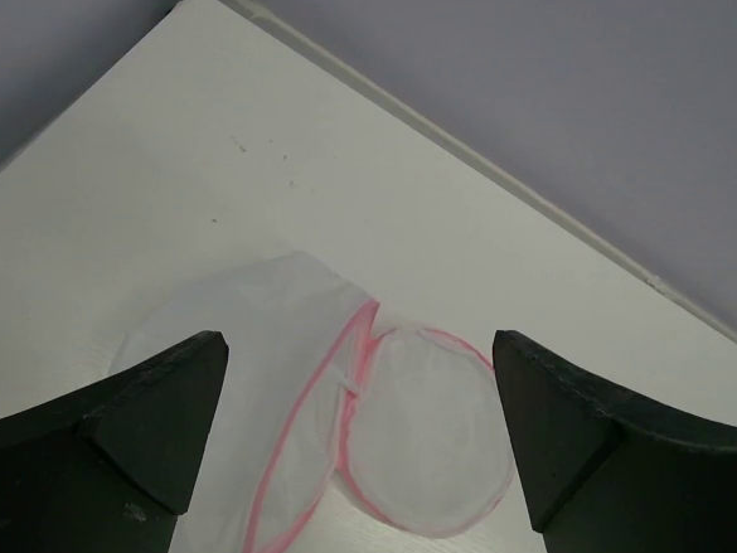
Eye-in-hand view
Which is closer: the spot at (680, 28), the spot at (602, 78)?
The spot at (680, 28)
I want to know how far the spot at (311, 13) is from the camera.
51.0 cm
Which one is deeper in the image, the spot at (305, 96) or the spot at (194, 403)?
The spot at (305, 96)
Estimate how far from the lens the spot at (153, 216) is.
39.5 cm
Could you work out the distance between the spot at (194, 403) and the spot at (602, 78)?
43.7 cm
